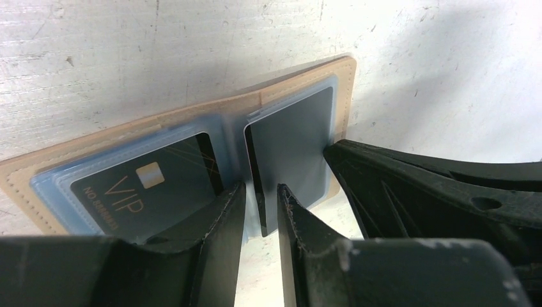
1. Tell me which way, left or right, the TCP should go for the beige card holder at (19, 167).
The answer is left.
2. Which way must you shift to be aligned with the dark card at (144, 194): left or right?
I'm going with left.
